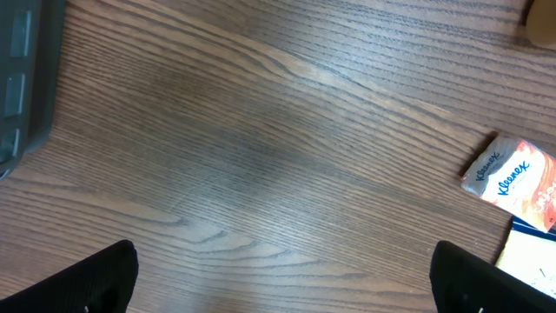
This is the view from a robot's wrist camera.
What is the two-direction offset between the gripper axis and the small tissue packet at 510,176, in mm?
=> right 170 mm, down 31 mm
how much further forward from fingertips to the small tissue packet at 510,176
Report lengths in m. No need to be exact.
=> 0.11 m
